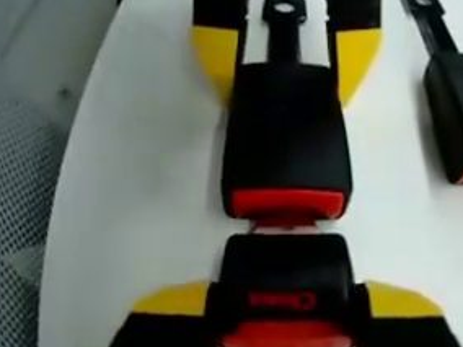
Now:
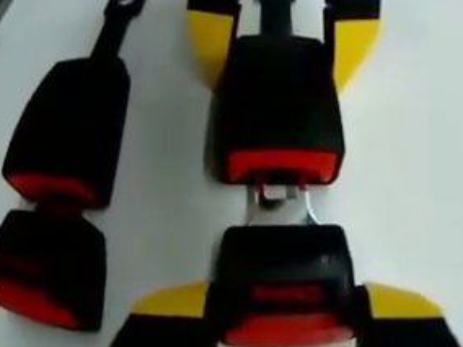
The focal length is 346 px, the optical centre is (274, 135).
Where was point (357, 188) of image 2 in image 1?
out of view
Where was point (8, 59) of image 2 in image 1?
[147, 53]
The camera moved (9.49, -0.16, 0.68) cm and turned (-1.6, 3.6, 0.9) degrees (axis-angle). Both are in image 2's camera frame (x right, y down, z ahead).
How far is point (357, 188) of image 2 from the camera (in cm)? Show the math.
In image 1: out of view, so can't triangulate
Depth ≈ 15.6 cm
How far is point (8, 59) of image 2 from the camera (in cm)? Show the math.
In image 1: (147, 53)
Lens distortion: too large to triangulate
Depth ≈ 18.6 cm
